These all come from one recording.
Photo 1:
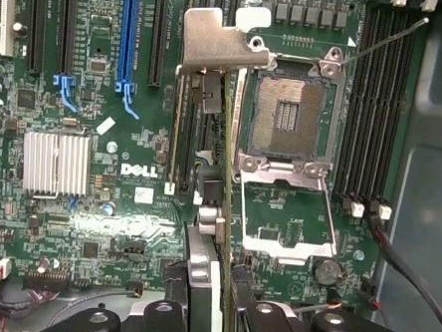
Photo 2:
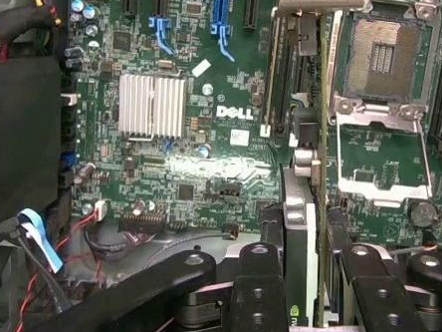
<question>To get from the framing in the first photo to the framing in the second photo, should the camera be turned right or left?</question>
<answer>left</answer>
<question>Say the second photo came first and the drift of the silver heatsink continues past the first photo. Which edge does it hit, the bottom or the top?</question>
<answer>the bottom</answer>
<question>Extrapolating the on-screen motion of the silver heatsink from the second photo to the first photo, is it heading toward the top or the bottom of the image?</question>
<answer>the bottom</answer>
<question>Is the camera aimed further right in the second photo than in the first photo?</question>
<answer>no</answer>
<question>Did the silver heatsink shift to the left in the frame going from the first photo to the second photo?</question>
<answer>no</answer>
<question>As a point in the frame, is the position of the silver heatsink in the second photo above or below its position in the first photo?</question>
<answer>above</answer>
